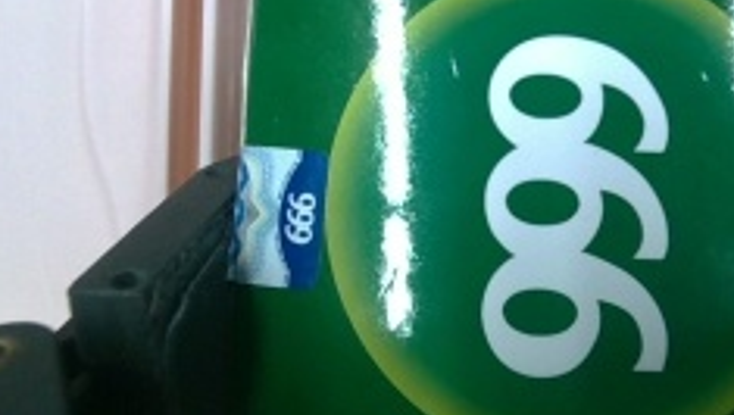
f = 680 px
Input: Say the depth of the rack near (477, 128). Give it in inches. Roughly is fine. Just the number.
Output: not in frame
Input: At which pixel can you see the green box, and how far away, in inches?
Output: (566, 195), 3in
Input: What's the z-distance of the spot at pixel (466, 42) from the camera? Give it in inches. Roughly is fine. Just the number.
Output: 3
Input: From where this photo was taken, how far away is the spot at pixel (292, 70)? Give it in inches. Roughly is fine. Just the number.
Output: 3
